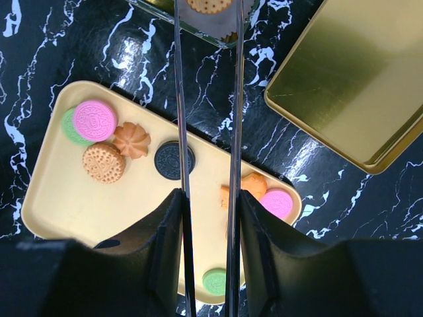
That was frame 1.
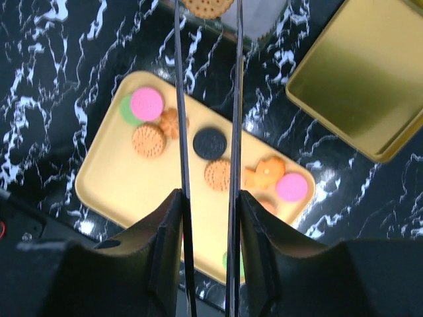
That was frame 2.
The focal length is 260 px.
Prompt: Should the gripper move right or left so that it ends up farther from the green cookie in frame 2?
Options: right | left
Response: right

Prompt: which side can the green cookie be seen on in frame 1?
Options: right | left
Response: left

